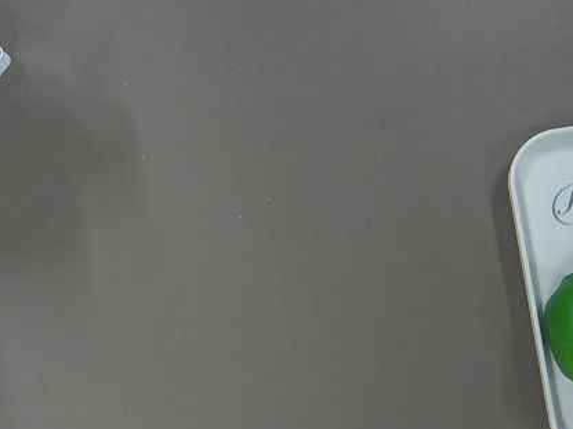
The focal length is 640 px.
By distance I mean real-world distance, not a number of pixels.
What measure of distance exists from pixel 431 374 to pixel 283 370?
0.318 feet

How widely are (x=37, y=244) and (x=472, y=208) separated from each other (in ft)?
0.971

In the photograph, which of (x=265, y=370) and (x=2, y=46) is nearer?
(x=265, y=370)

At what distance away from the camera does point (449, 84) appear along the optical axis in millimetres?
453

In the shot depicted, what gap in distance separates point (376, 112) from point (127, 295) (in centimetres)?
21.0

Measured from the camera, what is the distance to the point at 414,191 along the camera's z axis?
1.450 feet

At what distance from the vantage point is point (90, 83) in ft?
1.467

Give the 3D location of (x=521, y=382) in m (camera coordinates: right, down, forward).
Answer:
(0.153, 0.110, 0.425)

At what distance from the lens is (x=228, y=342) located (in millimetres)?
424

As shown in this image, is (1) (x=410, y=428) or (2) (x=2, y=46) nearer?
(1) (x=410, y=428)

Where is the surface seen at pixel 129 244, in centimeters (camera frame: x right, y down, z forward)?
(-10.7, 2.1, 43.1)

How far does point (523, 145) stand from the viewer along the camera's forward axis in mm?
448

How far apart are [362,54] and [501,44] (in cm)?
9.5

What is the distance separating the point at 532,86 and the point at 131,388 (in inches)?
13.35

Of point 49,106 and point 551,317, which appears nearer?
point 551,317

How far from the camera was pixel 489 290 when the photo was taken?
43.4 cm

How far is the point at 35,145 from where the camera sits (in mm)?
440

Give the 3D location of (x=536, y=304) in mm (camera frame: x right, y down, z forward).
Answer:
(163, 59, 430)

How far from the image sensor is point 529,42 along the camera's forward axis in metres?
0.459

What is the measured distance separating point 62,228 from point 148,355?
0.345 feet

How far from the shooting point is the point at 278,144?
444 millimetres
